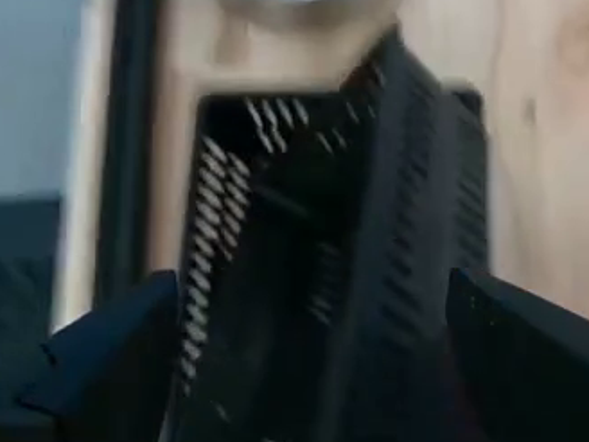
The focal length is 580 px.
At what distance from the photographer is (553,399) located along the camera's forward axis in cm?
7.7

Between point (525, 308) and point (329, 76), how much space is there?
0.212m

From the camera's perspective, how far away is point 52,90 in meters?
1.256

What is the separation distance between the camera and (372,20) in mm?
284

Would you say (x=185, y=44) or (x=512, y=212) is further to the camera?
(x=185, y=44)

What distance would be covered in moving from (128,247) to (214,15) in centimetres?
12.8

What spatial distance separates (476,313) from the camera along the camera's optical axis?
96mm

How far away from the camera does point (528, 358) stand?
0.268 feet

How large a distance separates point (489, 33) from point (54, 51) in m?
1.227

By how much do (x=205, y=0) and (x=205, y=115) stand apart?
99mm

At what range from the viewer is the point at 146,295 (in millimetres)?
93

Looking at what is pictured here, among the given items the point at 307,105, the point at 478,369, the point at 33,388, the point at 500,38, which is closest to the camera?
the point at 33,388

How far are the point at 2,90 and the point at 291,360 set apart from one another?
1.279m

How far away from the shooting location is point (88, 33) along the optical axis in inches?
11.48

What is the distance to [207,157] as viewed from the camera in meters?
0.238

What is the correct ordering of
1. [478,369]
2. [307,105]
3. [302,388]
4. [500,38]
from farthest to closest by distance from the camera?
[500,38] > [302,388] > [307,105] > [478,369]

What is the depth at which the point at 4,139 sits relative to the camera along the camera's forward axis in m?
1.252

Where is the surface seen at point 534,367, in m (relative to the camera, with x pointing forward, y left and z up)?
(0.081, -0.032, -0.020)

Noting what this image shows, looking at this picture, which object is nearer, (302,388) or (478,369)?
(478,369)

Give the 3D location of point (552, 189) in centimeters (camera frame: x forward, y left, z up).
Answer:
(25.7, -11.1, 1.4)

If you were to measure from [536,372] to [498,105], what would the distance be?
0.209m

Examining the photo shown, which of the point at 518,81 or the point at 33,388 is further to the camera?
the point at 518,81

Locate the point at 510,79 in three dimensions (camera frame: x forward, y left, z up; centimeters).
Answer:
(26.8, -9.8, 6.4)
